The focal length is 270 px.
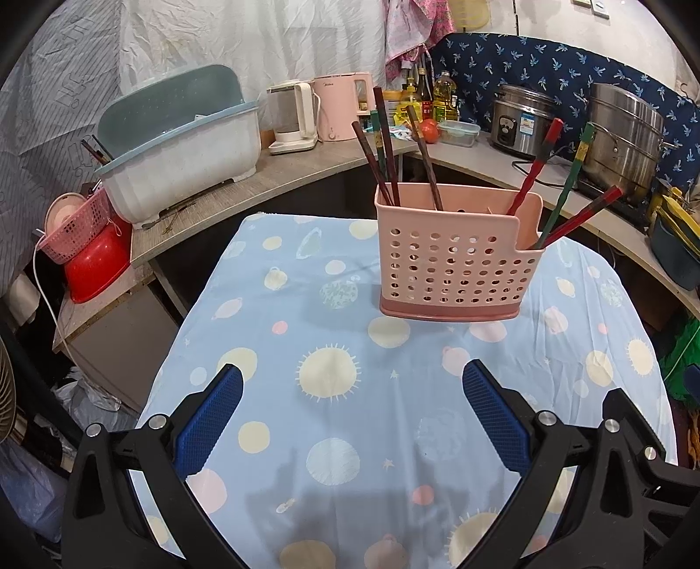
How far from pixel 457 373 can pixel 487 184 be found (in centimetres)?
60.8

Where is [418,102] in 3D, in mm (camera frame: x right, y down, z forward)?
(259, -690, 831)

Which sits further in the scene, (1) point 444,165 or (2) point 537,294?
(1) point 444,165

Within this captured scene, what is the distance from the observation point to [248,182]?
56.0 centimetres

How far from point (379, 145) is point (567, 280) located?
35.1 centimetres

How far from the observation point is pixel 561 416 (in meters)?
0.191

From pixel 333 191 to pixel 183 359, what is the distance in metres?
0.907

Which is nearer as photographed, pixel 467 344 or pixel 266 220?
pixel 467 344

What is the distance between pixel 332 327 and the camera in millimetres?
316

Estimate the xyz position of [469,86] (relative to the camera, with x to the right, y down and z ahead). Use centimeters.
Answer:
(56.3, -93.9, 93.2)

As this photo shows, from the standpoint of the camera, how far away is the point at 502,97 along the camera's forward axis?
0.645 meters

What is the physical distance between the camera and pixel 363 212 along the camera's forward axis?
3.412 ft

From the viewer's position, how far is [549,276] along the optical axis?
1.100 feet

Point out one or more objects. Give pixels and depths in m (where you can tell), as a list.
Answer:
- pink perforated utensil holder [455, 258]: 0.250 m
- dish drainer [174, 148]: 0.404 m
- curved counter [271, 174]: 0.575 m
- red basin [96, 267]
- blue planet-print tablecloth [332, 437]: 0.220 m

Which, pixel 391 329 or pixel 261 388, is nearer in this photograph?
pixel 261 388

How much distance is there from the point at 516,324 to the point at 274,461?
0.310 metres

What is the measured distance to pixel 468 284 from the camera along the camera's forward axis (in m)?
0.270

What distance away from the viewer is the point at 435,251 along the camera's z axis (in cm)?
24.9
